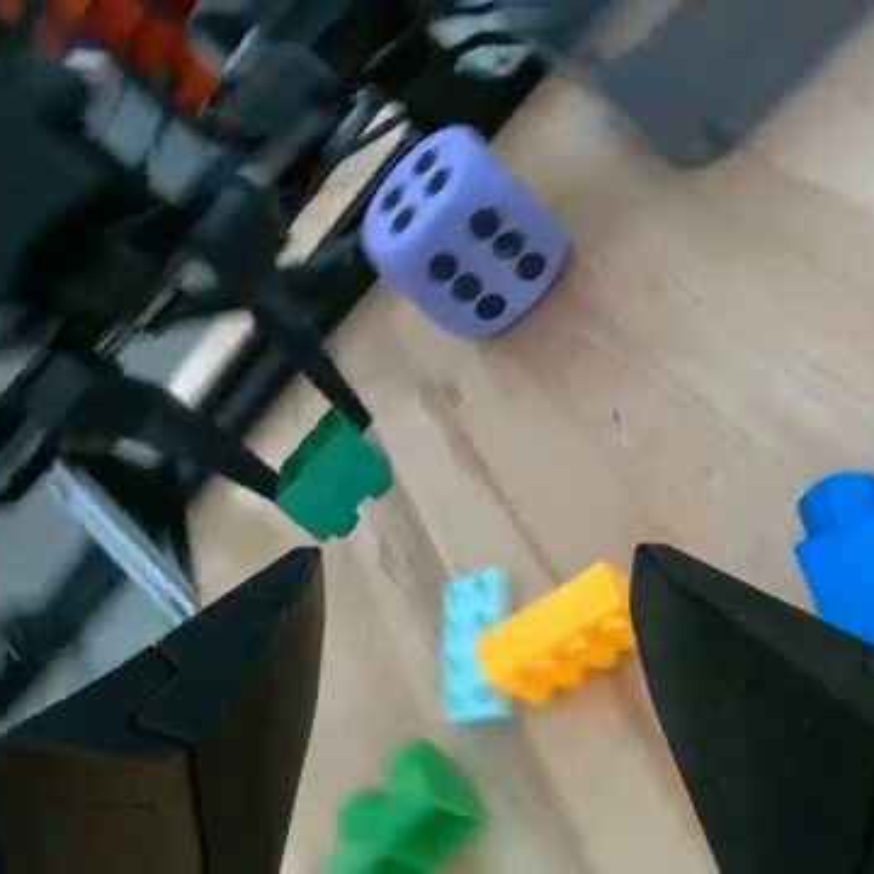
Prompt: With depth held fixed, what translation aligns the gripper with the yellow brick @ x=566, y=639?
Response: right 5.0 cm, then down 11.1 cm

Prompt: Estimate the distance from the fingertips to the blue brick @ x=474, y=593.
Response: 24.5 cm

Prompt: If the gripper moves 8 cm in the direction it points, is it still short of the yellow brick @ x=566, y=639, or not? (yes/no)
Response: yes

